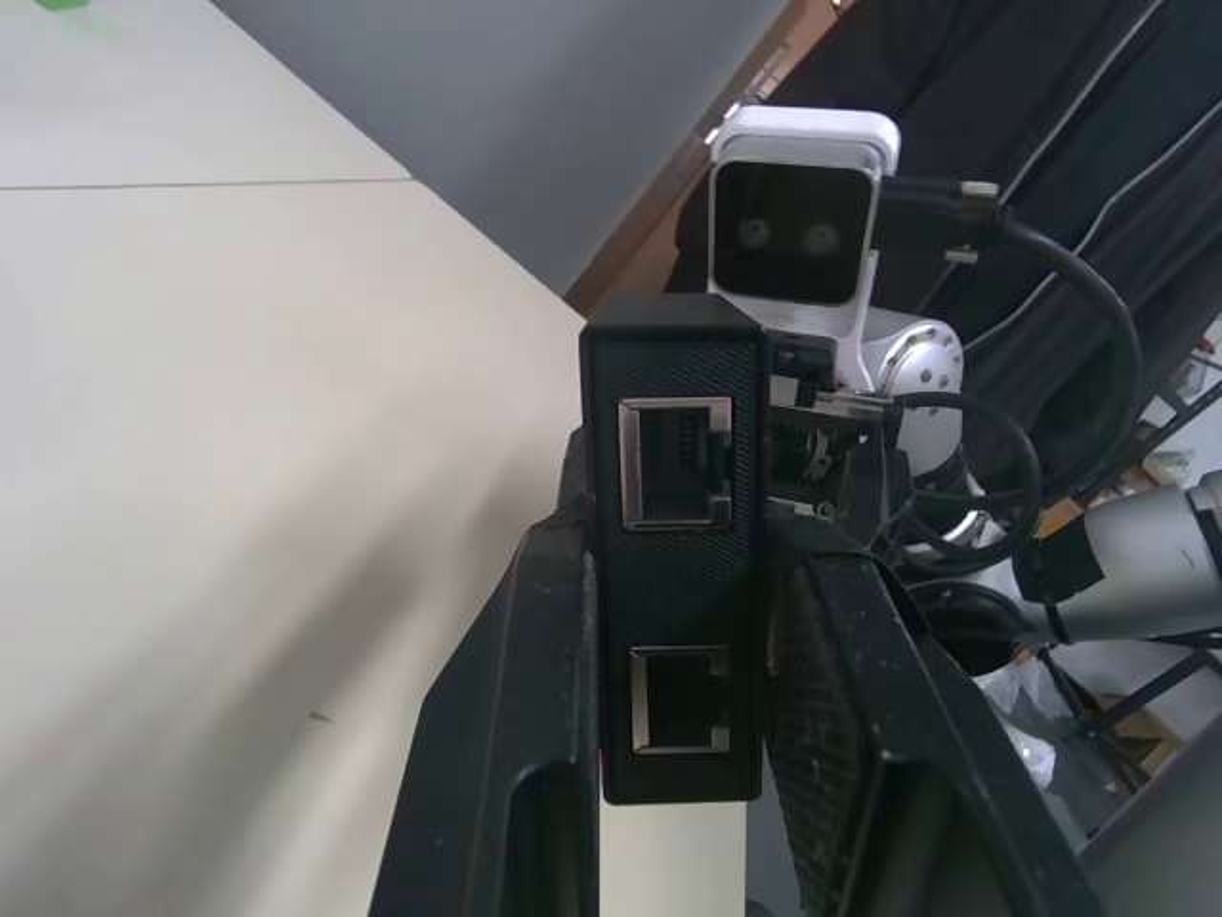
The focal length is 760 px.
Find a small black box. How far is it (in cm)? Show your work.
Pixel: (673, 363)
Endpoints: (593, 550), (765, 545)
Size in the image = √((765 − 593)² + (550 − 545)²) = 172 px
Actual size ≈ 1.9 cm
Depth = focal length × actual size / size in the image = 760 × 1.9 / 172 = 8.4 cm
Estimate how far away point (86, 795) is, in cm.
16.3
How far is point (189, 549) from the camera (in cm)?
22.4
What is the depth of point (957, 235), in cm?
18.4
